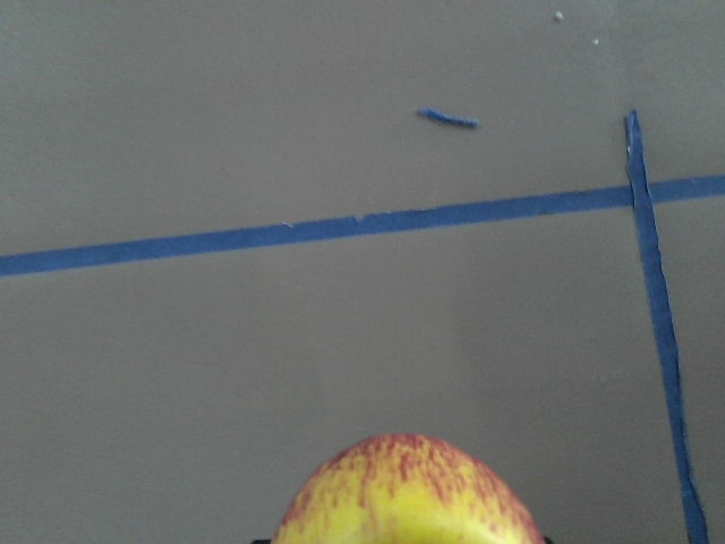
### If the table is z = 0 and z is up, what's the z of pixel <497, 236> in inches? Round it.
0 inches

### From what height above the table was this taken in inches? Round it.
10 inches

